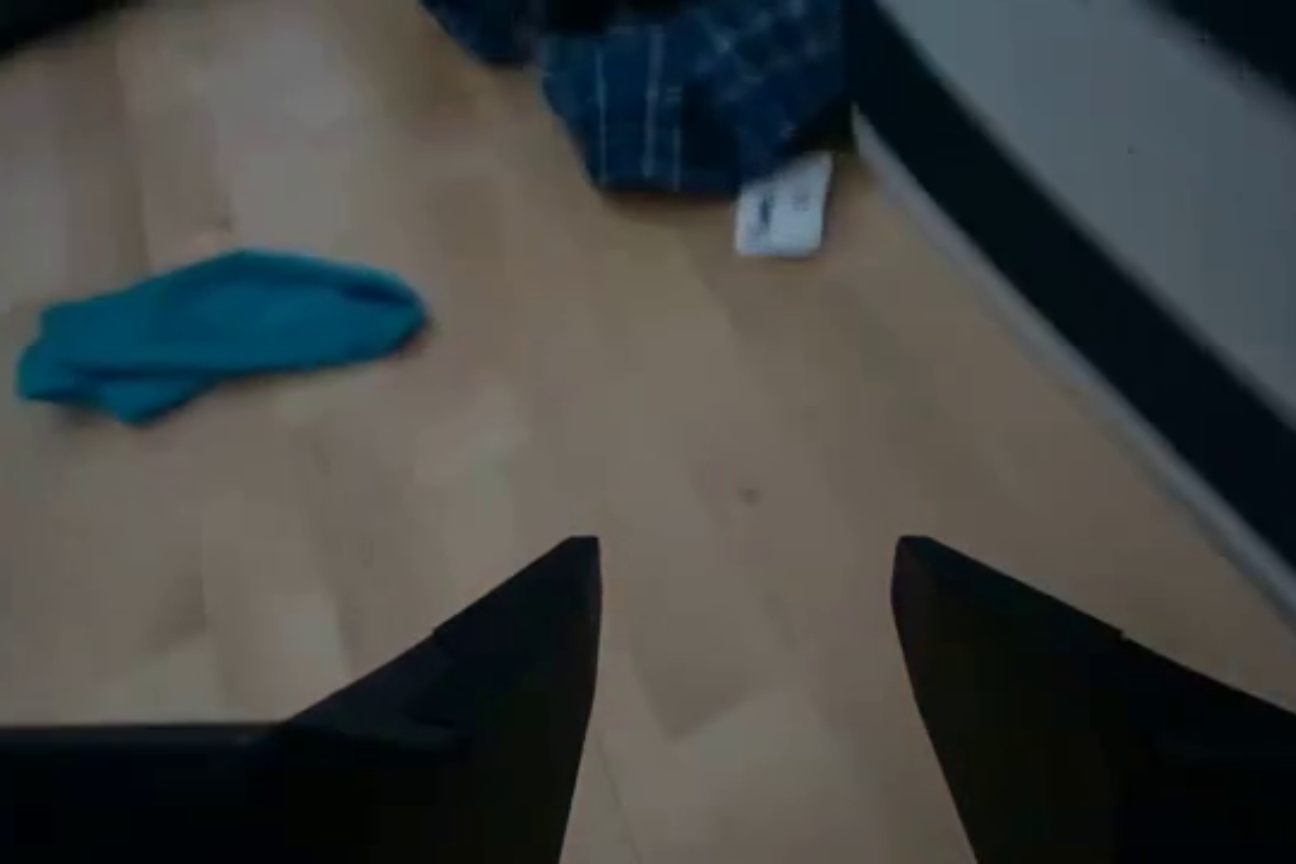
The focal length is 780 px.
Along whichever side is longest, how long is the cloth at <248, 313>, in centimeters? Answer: Estimated 16.7 centimeters.
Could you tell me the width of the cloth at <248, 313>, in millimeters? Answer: Something like 47 millimeters.
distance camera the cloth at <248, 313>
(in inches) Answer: About 12.8 inches from the camera.
